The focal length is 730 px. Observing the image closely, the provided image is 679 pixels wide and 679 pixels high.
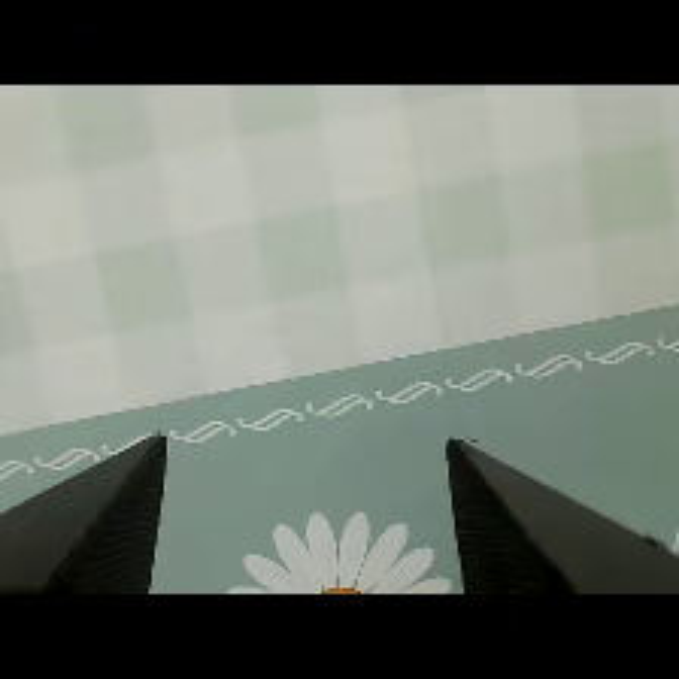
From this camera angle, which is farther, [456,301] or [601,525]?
[456,301]

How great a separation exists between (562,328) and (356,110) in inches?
5.63

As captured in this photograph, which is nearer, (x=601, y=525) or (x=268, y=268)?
(x=601, y=525)

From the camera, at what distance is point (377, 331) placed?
0.353m

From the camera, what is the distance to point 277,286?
1.144 feet

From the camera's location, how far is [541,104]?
1.100 feet

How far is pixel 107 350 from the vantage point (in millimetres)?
353

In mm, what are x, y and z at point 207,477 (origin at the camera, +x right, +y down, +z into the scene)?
(-54, 63, 364)

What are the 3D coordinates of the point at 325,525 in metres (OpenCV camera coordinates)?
(0.005, 0.088, 0.368)

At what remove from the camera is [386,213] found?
1.126ft

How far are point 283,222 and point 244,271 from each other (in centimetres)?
3.0

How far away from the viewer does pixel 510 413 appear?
35.9 cm

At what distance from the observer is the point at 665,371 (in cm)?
35.6

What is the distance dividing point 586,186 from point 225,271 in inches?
6.87

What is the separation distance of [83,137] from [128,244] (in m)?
0.052

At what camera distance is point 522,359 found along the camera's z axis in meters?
0.355

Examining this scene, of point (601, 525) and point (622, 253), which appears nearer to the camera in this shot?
point (601, 525)

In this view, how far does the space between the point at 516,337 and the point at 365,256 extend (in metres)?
0.084

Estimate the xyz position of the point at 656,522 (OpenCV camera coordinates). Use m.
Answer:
(0.172, 0.087, 0.369)

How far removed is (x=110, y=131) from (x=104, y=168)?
0.017 meters

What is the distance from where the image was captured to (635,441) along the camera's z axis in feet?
1.186
